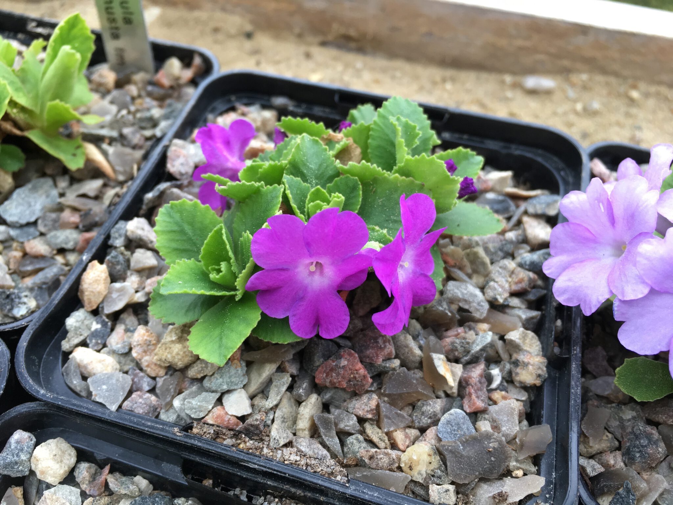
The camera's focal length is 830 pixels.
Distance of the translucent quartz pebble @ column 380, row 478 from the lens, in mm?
165 mm
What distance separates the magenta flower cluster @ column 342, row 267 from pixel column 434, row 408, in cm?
3.8 cm
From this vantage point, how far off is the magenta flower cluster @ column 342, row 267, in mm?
159 mm
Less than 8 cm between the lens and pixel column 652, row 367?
No
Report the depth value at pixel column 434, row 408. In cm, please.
17.4 cm
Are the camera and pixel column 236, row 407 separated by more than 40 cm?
No
